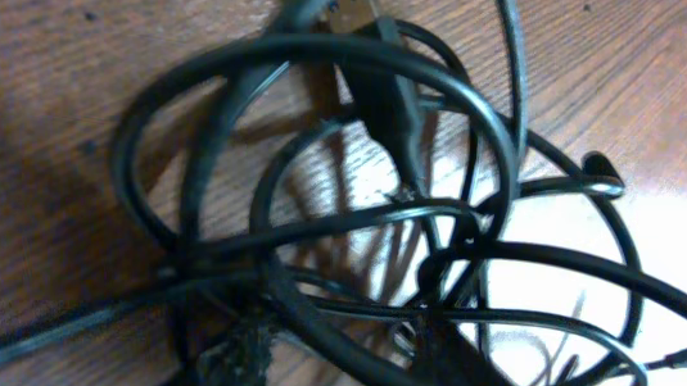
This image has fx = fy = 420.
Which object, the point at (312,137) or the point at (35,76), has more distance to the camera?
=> point at (312,137)
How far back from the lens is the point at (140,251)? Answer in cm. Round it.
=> 9
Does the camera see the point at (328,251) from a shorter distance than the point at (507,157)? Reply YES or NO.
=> NO
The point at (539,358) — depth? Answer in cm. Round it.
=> 18
